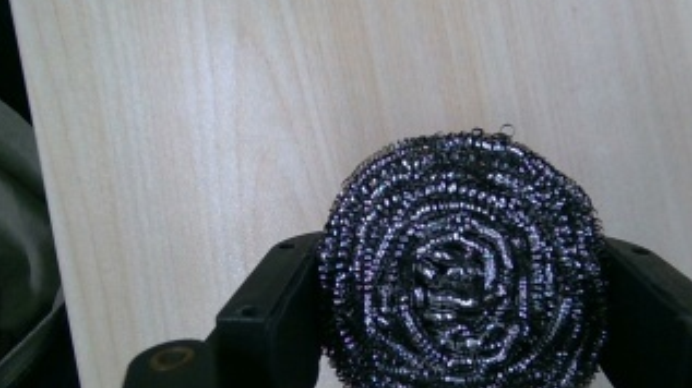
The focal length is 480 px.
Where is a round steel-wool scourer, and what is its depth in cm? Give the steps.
Pixel: (463, 243)
Opposite edges: (322, 286), (601, 277)
Span in the image = sqrt((601 - 322)^2 + (286 - 277)^2) = 279 px
Actual span ≈ 5.0 cm
Distance = focal length * actual span / span in the image = 480 * 5.0 / 279 = 8.6 cm
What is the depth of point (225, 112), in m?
0.145
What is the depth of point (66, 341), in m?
0.229
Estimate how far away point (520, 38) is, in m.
0.146
